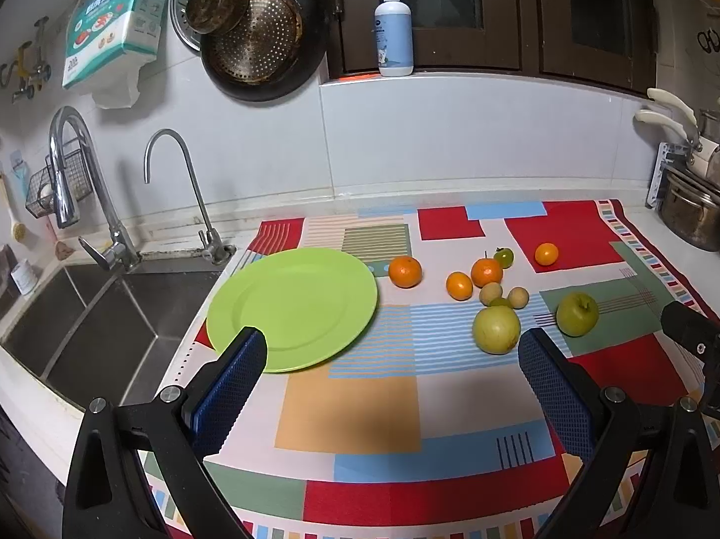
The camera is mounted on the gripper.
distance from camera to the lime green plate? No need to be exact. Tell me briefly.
Relative to the camera, the lime green plate sits at a depth of 37 cm.
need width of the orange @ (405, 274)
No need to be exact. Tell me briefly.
A grasp on the orange @ (405, 274) requires a jaw opening of about 4 cm.
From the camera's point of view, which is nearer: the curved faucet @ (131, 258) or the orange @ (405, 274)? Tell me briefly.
Of the curved faucet @ (131, 258) and the orange @ (405, 274), the camera is closer to the orange.
